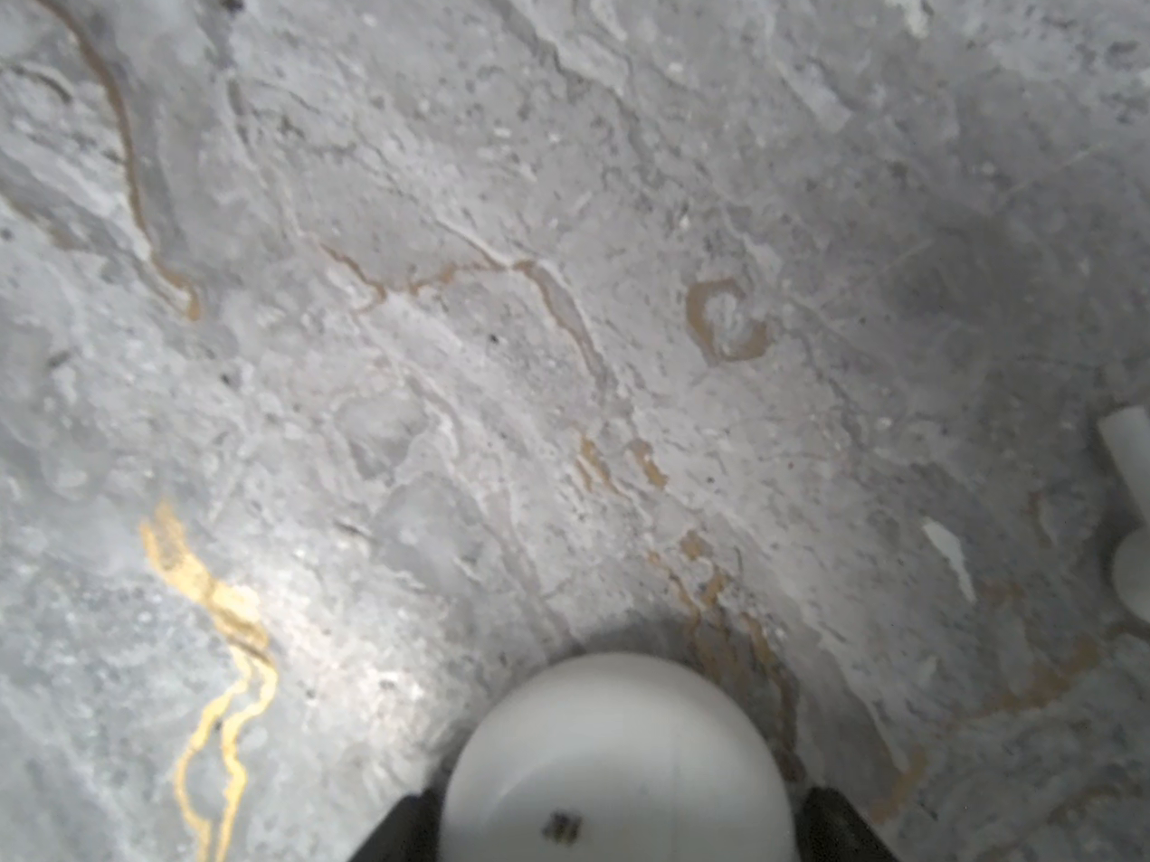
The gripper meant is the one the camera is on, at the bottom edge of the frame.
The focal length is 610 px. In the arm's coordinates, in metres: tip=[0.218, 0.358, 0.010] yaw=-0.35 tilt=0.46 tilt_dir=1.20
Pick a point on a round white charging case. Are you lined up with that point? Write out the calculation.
Round white charging case: at (616, 838)
Going straight down, the gripper lands at: (612, 828)
Offset right in the picture ~ 0.000 m
Offset up in the picture ~ 0.006 m
Picture right, in the arm's axes = (cos(yaw), sin(yaw)) = (cos(-0.35), sin(-0.35)) = (0.939, -0.343)
Picture up, in the arm's axes = (-sin(yaw), cos(yaw)) = (0.343, 0.939)
Move = offset right * picture right + offset up * picture up = 0.000 * (0.939, -0.343) + 0.006 * (0.343, 0.939) = (0.002, 0.006) m
Goal = tip + move = (0.218, 0.358) + (0.002, 0.006) = (0.220, 0.364) m
Distance to move = sqrt(0.002**2 + 0.006**2) = 0.006 m
Lined up (within 0.02 m)? 0.006 < 0.02, so yes
